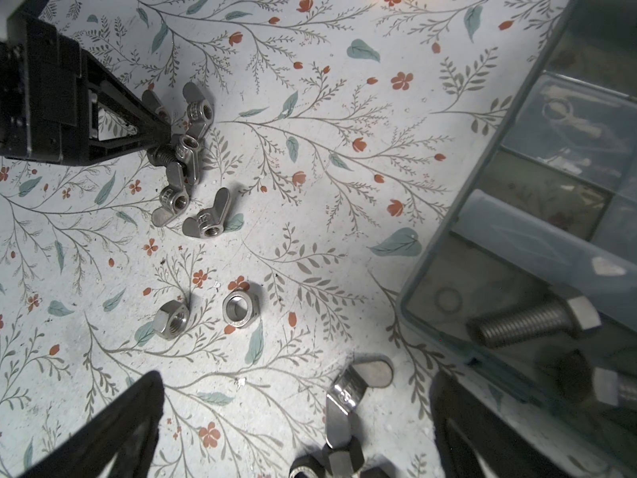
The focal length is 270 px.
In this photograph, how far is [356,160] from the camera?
211 mm

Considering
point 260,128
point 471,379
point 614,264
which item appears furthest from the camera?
point 260,128

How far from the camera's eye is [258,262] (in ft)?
0.676

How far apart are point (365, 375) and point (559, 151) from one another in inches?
6.71

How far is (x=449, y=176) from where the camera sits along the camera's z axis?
0.197 metres

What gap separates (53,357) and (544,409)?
1.122 feet

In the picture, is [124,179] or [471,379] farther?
[124,179]

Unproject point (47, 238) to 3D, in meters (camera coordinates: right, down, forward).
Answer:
(-0.273, -0.001, 0.248)

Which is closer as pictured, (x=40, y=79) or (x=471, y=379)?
(x=40, y=79)

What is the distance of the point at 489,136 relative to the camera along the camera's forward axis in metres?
0.198

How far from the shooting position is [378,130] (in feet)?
0.699

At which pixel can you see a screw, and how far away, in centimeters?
(164,155), 22.4 centimeters

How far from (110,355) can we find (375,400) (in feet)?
0.685

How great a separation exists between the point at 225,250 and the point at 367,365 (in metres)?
0.131

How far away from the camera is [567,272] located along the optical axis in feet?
0.483

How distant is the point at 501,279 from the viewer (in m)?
0.176

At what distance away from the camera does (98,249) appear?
23.4 centimetres

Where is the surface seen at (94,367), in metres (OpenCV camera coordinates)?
(-0.186, 0.100, 0.210)
